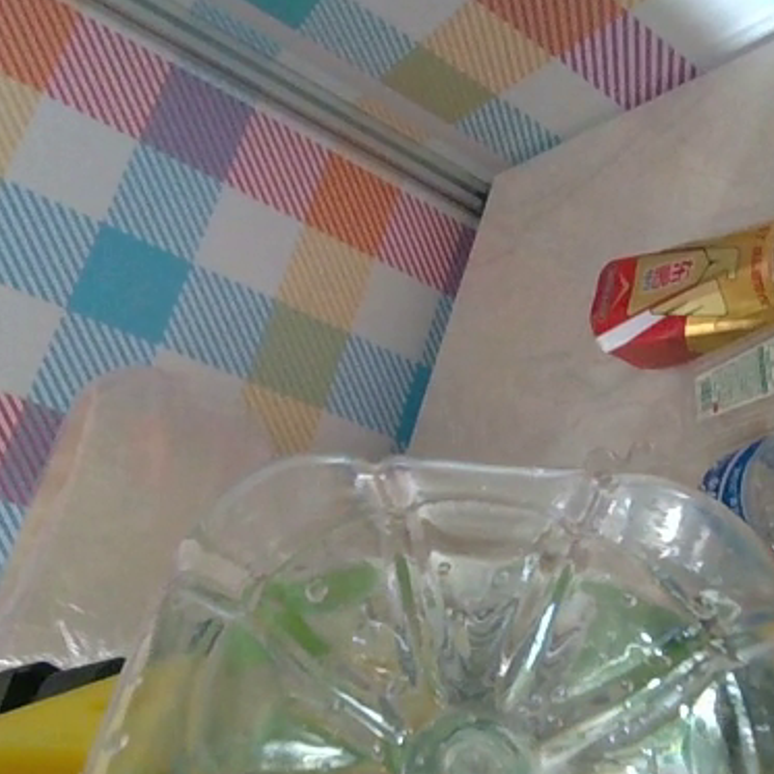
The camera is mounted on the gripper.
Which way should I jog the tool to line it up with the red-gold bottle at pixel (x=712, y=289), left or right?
right
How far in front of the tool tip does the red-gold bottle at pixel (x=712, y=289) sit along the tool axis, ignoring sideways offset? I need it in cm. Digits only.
34
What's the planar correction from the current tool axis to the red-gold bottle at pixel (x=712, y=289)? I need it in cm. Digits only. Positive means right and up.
(14, -7)
